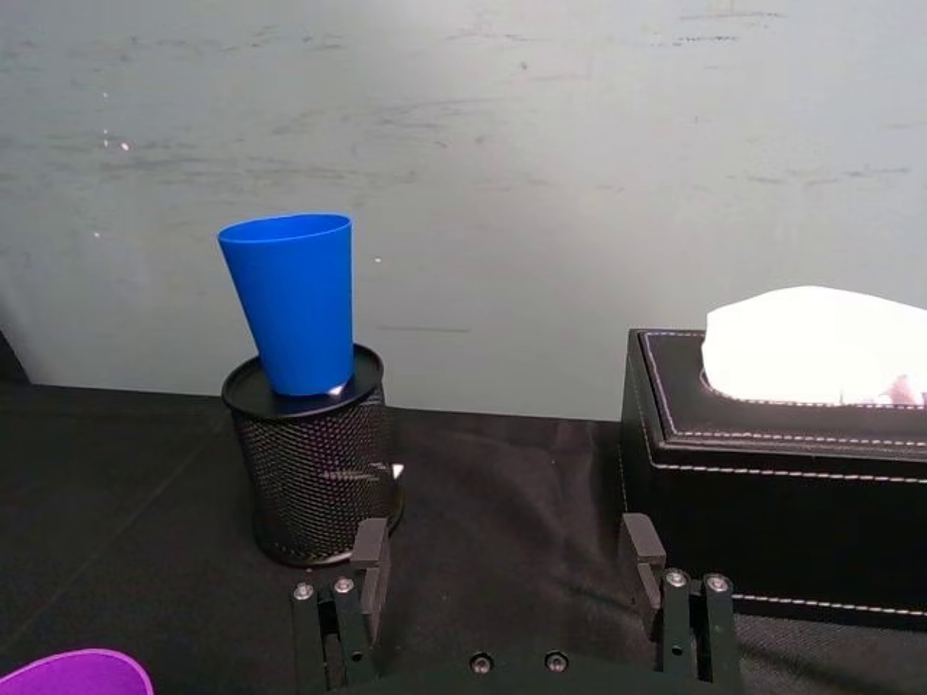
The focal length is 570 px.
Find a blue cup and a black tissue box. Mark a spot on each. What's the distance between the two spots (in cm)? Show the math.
Blue cup: pixel (296, 304), depth ≈ 26.1 cm
Black tissue box: pixel (784, 491), depth ≈ 23.9 cm
Difference across the image ≈ 22.7 cm
Depth difference = 26.1 - 23.9 = 2.2 cm
Total distance = √(difference across the image² + depth difference²) = √(22.7² + 2.2²) = 22.8 cm
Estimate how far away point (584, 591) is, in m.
0.286
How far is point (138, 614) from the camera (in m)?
0.284
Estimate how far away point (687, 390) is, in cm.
28.0
